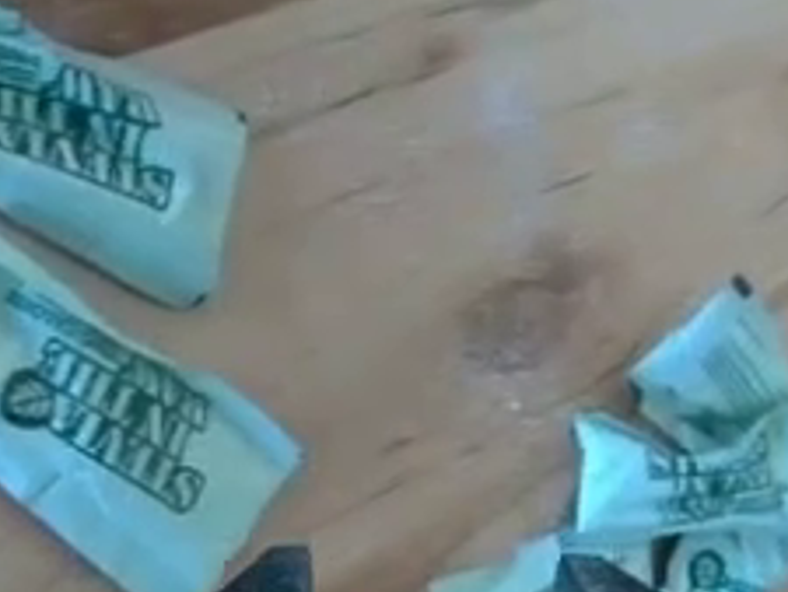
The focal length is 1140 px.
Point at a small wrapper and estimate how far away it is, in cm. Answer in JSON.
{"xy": [113, 439], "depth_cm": 15.9}
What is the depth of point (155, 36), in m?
0.17
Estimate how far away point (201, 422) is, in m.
0.17
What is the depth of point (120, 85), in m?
0.16
